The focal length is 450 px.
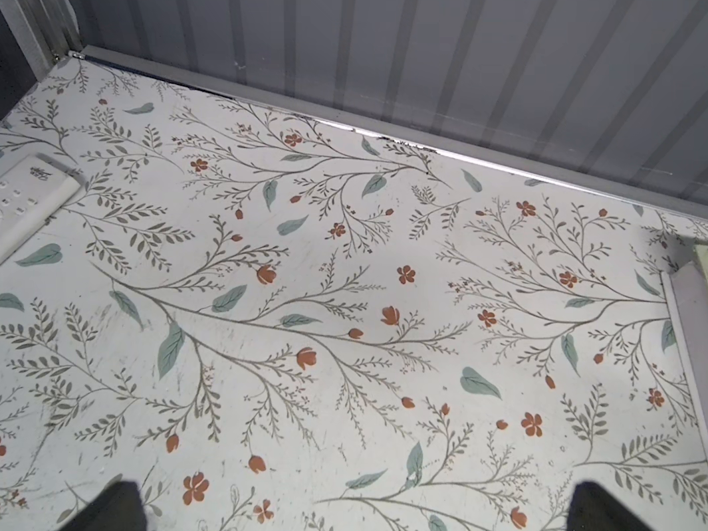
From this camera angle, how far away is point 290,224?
0.393 meters

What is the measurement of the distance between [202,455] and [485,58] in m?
0.396

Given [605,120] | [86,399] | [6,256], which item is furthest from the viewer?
[605,120]

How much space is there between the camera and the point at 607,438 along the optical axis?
13.04 inches

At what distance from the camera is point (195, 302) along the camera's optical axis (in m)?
0.346

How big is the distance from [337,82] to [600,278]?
1.048ft

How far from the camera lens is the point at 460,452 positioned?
12.41 inches

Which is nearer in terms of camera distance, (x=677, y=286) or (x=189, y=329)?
(x=189, y=329)

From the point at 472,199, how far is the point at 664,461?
0.244m

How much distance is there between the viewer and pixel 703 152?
448 mm

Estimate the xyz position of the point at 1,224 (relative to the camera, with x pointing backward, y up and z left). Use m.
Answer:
(-0.340, 0.030, 0.269)

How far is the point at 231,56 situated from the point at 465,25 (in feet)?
0.821

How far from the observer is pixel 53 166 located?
37.1 centimetres

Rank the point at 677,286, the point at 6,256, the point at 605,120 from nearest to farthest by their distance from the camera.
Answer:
1. the point at 6,256
2. the point at 677,286
3. the point at 605,120

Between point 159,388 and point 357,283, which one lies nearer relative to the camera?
point 159,388

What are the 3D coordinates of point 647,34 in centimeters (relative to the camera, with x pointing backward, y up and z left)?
(-37.3, 18.3, -24.9)

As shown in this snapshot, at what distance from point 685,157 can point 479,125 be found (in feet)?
0.685

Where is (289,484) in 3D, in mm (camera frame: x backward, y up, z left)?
(-293, -132, 42)

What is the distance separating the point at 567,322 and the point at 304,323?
8.60 inches

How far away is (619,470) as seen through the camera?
0.321 metres

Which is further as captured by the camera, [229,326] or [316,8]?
[316,8]

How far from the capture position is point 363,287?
1.215 feet

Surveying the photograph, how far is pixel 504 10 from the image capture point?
0.383 meters
